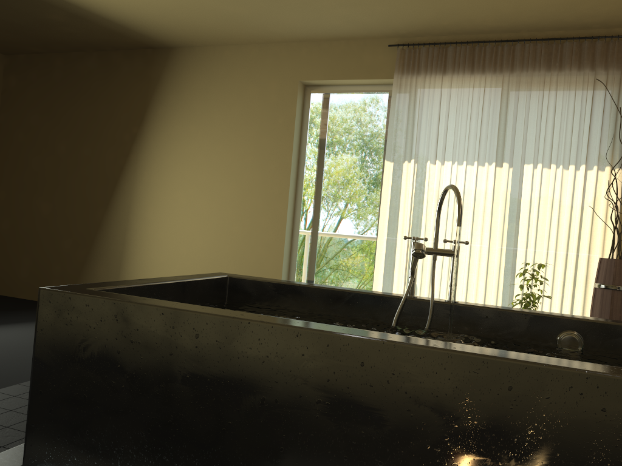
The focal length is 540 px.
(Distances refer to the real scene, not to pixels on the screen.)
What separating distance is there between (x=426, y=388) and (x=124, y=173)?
189 inches

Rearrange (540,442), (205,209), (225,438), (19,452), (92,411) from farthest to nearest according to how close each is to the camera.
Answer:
(205,209)
(19,452)
(92,411)
(225,438)
(540,442)

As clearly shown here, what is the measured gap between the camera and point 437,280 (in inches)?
169

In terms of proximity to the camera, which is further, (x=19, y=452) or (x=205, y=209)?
(x=205, y=209)

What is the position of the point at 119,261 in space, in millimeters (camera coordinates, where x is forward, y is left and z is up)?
(5373, 1912, -370)

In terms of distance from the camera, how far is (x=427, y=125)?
4.35m

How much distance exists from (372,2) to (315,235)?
2.01m

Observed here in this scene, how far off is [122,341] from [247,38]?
154 inches

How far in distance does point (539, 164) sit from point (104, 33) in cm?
400

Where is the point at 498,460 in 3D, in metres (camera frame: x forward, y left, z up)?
(1.13, -0.40, -0.50)

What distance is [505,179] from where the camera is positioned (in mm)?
4138

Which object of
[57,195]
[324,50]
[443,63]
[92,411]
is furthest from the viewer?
[57,195]

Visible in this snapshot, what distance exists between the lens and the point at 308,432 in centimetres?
128

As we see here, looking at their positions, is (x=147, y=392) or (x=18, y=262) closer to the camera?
(x=147, y=392)

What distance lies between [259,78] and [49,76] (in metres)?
2.51

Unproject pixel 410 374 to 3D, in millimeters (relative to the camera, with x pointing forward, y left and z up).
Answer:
(1203, -222, -334)

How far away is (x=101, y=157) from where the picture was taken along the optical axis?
5.51 meters

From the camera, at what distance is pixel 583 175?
3.96m

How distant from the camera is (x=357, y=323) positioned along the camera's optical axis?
2.14 m

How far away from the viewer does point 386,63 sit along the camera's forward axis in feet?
14.8

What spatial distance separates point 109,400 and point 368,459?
731 mm

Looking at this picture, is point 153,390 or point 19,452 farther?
point 19,452

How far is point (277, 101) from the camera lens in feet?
15.9
